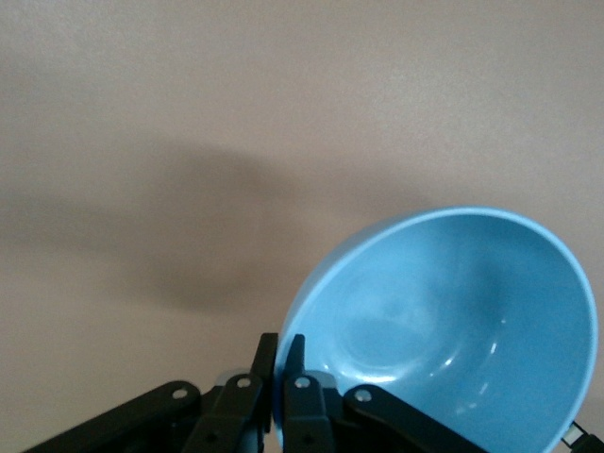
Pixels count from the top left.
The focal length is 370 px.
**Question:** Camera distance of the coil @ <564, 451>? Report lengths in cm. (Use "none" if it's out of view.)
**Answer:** none

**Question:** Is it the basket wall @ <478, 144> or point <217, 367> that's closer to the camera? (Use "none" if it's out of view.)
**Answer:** none

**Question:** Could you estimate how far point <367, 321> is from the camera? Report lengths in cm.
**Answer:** 19.5 cm

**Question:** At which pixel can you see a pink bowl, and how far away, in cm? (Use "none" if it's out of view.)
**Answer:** none

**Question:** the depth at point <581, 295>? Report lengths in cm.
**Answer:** 15.8 cm

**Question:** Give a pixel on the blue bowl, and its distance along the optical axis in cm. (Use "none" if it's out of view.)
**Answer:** <453, 321>, 19.7 cm

